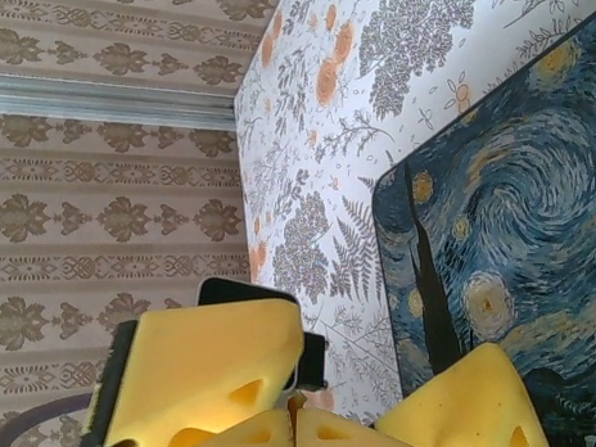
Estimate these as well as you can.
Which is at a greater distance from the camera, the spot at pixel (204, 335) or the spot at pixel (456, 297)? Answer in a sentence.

The spot at pixel (456, 297), it's more distant.

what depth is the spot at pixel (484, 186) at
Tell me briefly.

0.170m, roughly.

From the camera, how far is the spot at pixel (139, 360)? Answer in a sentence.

The camera is 0.094m from the spot at pixel (139, 360).

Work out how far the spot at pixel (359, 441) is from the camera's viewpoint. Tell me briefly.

Around 0.075m.

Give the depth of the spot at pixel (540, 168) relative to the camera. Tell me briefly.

Depth: 0.150m.

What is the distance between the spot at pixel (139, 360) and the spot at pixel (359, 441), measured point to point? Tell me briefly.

Approximately 0.045m.

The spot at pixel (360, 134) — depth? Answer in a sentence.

The spot at pixel (360, 134) sits about 0.400m away.

